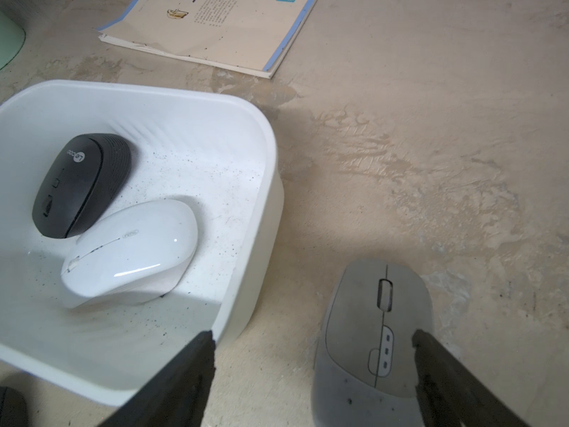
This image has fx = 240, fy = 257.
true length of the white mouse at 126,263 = 10.2 cm
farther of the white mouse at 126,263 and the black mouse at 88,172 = the black mouse
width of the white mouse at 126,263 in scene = 7.1 cm
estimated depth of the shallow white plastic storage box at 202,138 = 20.5 cm
